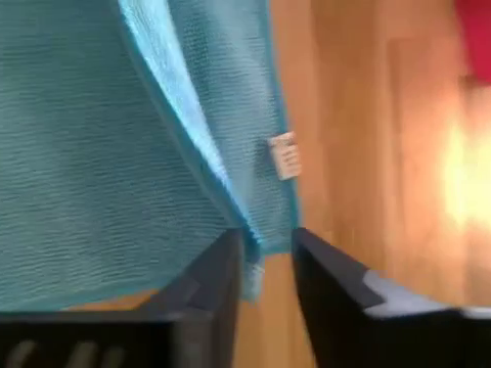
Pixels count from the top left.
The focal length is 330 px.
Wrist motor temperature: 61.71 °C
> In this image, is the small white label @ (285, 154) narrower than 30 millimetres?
yes
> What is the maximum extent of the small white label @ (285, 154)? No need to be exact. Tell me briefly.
I'd guess 23 millimetres.
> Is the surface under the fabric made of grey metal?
No, it looks like brown wood.
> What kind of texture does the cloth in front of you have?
It has a fine, woven texture with faint ribbing.
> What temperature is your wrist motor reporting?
61.71 °C
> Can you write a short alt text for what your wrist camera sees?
A robot gripper's dark fingers reach for the edge of a folded teal cloth on a wooden surface.
